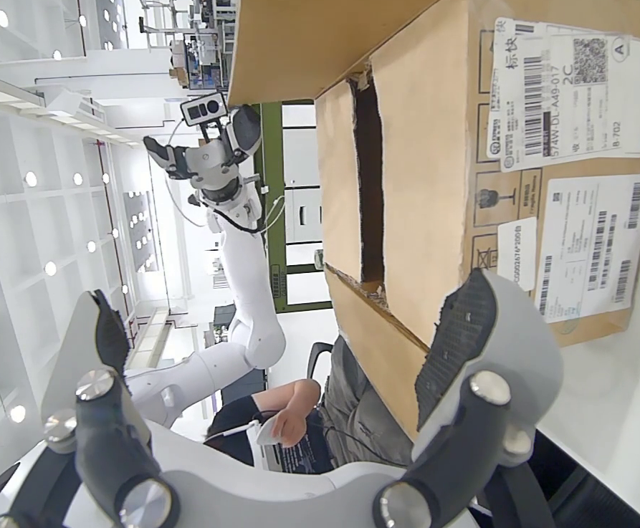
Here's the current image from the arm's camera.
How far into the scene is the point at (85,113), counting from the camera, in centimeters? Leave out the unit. 566.5
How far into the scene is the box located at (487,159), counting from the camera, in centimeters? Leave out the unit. 20.6
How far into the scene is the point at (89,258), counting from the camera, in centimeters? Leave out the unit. 627.6
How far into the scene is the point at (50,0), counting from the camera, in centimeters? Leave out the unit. 513.2
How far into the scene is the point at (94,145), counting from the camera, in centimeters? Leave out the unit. 689.8
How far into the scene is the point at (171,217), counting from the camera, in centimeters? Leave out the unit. 695.1
